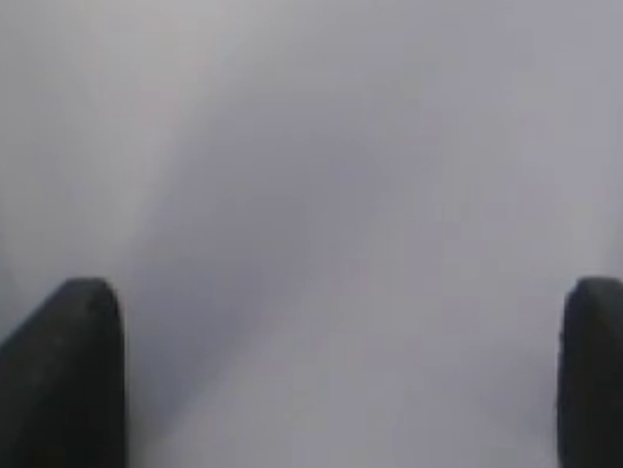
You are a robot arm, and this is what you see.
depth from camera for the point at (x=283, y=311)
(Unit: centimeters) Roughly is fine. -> 14 centimeters.
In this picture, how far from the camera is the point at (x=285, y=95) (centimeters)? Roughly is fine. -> 14 centimeters.
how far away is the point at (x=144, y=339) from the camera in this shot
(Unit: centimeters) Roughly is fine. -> 14 centimeters.
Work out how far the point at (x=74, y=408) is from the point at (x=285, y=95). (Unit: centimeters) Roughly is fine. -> 5 centimeters.
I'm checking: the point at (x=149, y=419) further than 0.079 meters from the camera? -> Yep.
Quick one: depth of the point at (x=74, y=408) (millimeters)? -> 102 millimeters.
